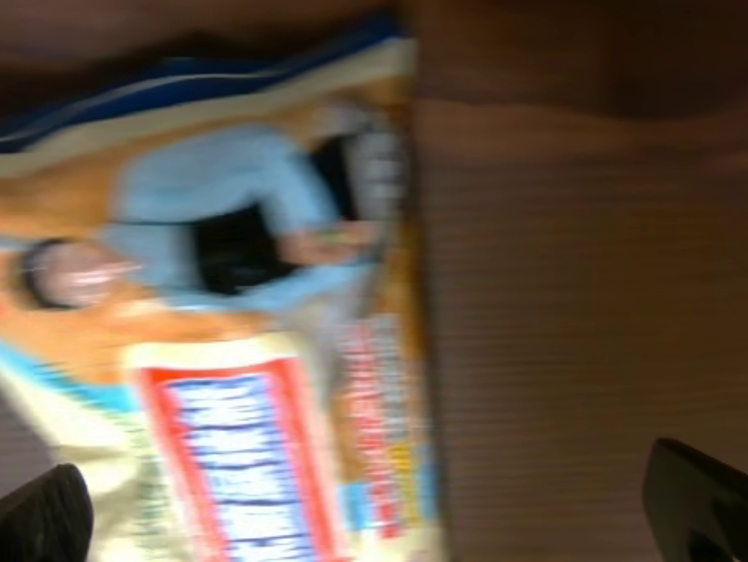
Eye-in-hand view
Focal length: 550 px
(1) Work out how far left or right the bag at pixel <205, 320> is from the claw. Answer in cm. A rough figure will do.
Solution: left: 3 cm
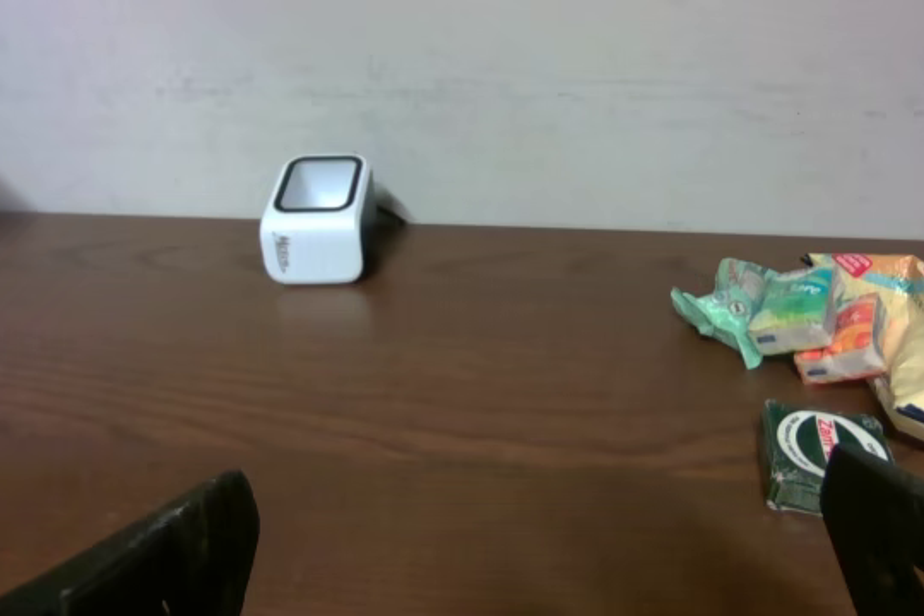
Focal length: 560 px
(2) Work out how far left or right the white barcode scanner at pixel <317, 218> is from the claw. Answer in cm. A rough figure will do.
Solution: left: 18 cm
